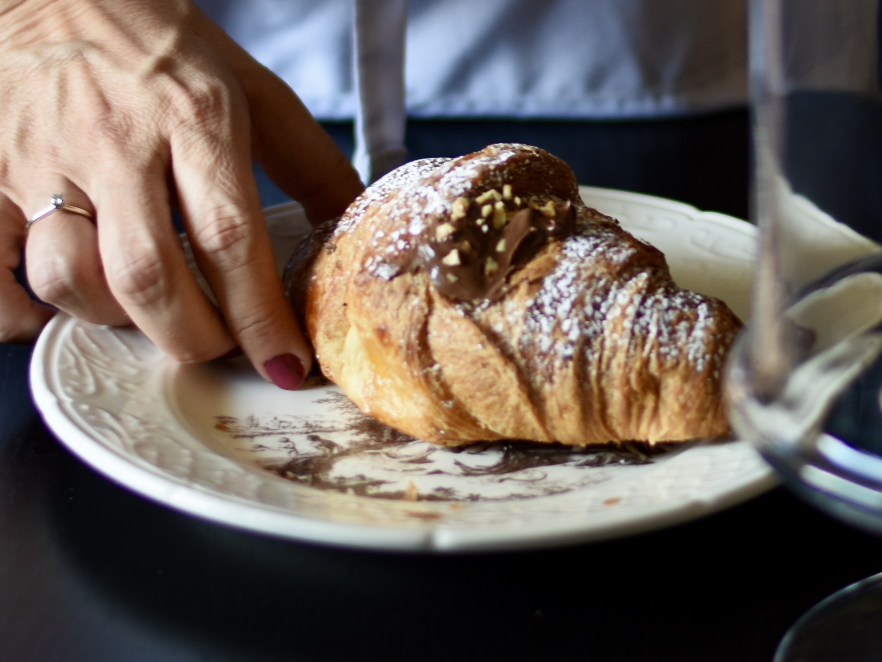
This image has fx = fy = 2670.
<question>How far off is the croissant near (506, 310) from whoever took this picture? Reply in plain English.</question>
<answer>Looking through the camera, the croissant near (506, 310) is about 73.5cm away.</answer>
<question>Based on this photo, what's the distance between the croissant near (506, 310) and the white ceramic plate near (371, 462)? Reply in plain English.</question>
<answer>As the crow flies, the croissant near (506, 310) to the white ceramic plate near (371, 462) is 5.6cm.</answer>
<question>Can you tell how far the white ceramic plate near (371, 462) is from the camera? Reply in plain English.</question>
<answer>The distance from the camera to the white ceramic plate near (371, 462) is 72.3cm.</answer>
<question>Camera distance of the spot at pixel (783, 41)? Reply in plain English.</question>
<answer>Measured from the camera, the spot at pixel (783, 41) is 58.9cm away.</answer>
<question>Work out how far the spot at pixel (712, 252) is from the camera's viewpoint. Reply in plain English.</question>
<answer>In this image, the depth of the spot at pixel (712, 252) is roughly 82.7cm.</answer>
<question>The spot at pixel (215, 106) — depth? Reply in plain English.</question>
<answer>From the lens, the spot at pixel (215, 106) is about 79.6cm away.</answer>
